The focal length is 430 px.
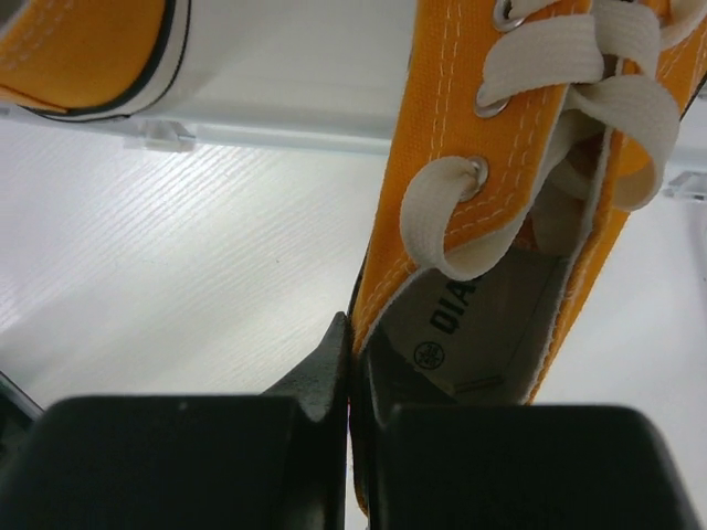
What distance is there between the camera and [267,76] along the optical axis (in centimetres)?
16.1

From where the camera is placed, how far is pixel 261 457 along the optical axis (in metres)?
0.035

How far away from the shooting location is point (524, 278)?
0.122 meters

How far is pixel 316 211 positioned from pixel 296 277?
55 mm

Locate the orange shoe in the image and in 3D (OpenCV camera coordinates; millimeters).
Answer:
(436, 199), at (16, -14, 89)

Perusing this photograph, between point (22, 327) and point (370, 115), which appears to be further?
point (22, 327)

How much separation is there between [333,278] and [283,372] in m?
0.092

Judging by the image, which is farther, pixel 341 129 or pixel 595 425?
pixel 341 129

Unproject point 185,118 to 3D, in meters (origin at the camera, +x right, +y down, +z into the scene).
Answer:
(-0.068, -0.058, 0.167)

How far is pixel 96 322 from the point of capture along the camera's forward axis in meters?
0.339

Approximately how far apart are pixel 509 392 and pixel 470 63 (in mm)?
89

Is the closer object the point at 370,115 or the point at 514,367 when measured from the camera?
the point at 514,367

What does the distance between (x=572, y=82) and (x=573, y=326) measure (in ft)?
1.100

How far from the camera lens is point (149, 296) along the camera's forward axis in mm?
336

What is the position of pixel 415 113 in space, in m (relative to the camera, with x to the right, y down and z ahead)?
(0.013, -0.036, 0.102)

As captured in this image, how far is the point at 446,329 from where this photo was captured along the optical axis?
0.129 meters

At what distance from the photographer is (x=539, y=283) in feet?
0.396

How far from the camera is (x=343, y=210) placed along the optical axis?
330 mm
